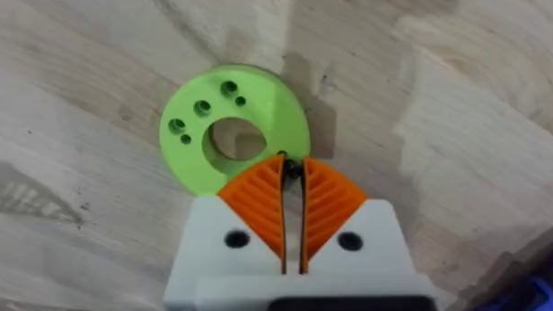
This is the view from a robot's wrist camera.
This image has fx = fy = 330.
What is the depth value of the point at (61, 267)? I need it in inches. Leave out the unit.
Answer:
10.8
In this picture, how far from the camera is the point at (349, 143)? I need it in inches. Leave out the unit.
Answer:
8.6
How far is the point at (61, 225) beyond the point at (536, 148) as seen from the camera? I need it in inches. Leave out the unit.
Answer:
1.7
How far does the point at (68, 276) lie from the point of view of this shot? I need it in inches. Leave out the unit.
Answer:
11.0
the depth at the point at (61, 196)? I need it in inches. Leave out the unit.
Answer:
9.6
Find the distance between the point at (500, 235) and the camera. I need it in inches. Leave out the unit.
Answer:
9.6
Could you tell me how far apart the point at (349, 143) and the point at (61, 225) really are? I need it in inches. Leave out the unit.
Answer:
8.8
